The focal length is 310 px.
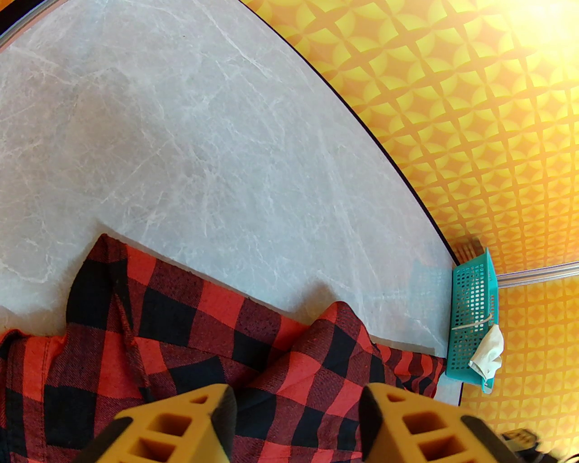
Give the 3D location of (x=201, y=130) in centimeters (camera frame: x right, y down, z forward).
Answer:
(-7.0, -8.8, 22.4)

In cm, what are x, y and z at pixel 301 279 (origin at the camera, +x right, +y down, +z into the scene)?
(1.2, 3.6, 28.3)

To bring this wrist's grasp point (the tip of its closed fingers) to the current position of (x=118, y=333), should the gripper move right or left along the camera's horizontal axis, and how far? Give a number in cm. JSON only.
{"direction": "left", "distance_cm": 9.4}

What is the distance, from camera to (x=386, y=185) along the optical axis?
459 millimetres

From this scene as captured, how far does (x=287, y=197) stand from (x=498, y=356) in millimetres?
575

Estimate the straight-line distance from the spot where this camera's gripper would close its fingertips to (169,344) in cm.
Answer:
10.7

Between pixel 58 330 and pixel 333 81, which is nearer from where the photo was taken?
pixel 58 330

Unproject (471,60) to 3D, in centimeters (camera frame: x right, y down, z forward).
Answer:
(24.6, -24.4, 28.9)

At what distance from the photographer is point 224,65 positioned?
0.818 ft

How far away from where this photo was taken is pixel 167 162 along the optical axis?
19.9cm

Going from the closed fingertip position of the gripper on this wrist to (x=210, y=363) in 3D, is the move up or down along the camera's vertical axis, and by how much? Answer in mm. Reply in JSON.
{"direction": "down", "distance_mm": 38}

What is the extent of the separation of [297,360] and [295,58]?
0.350 m

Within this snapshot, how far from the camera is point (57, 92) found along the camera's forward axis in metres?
0.135

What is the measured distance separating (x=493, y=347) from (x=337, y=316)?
454 millimetres

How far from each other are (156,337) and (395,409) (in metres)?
0.147

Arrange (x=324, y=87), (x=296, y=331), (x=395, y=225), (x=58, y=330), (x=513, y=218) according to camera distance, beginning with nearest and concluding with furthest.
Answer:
(x=58, y=330), (x=296, y=331), (x=324, y=87), (x=395, y=225), (x=513, y=218)

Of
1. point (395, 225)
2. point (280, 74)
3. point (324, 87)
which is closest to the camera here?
point (280, 74)

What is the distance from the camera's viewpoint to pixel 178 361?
0.565ft

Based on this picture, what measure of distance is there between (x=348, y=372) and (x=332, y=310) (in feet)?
0.223

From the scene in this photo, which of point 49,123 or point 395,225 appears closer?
point 49,123

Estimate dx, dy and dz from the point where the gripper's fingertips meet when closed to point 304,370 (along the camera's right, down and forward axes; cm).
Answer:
(1.8, 6.0, 14.0)

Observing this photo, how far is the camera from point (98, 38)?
155mm

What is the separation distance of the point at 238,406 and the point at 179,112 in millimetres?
224

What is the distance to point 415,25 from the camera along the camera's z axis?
27.4cm

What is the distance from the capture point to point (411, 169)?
52.0cm

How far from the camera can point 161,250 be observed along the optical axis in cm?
18.8

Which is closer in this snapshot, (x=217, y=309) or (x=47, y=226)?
(x=47, y=226)
